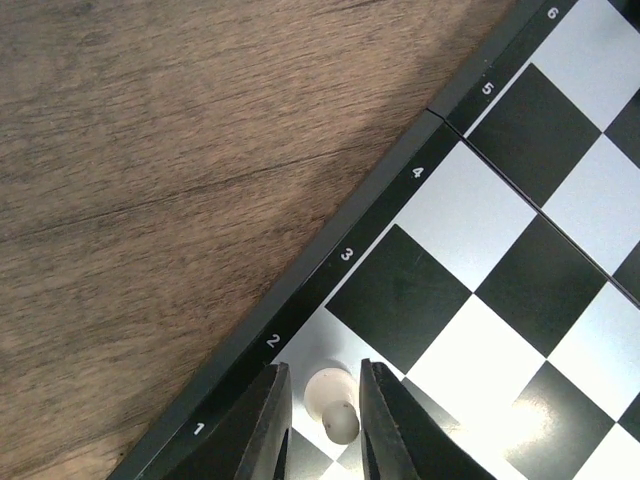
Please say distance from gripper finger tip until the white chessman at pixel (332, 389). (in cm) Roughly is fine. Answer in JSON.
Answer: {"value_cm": 1}
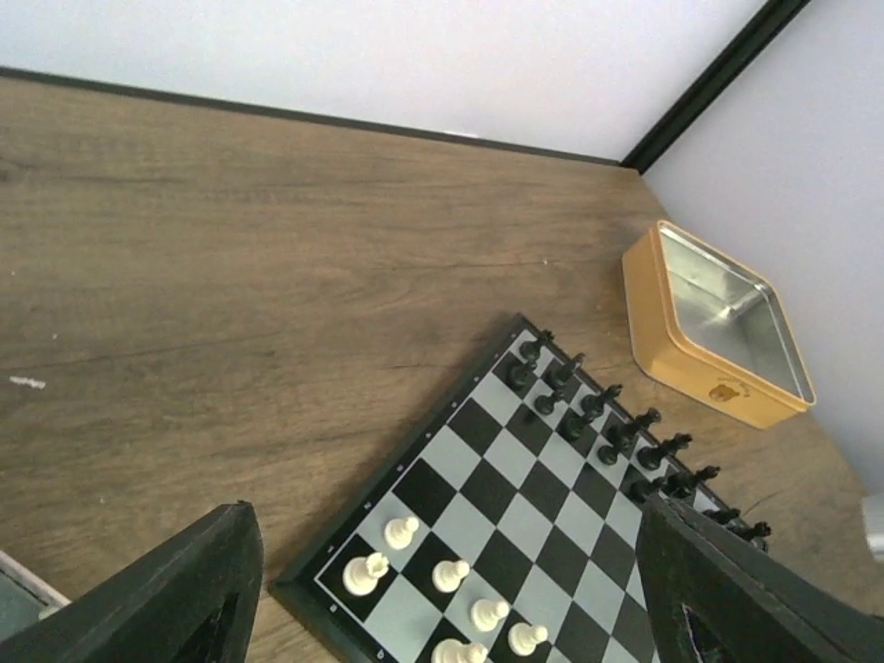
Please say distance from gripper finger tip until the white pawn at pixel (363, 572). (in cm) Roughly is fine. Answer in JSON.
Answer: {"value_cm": 20}
